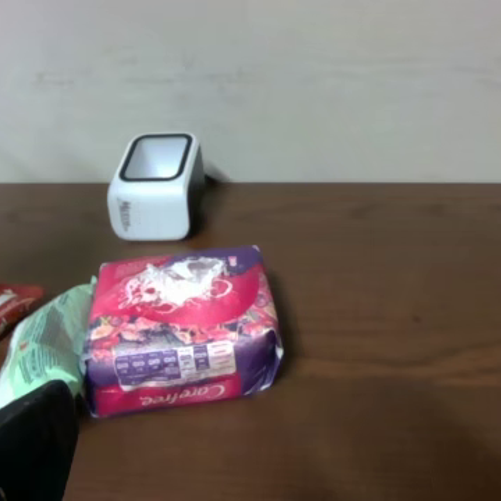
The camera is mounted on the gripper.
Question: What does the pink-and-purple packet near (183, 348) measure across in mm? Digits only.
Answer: 121

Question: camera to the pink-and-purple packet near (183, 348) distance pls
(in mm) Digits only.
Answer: 280

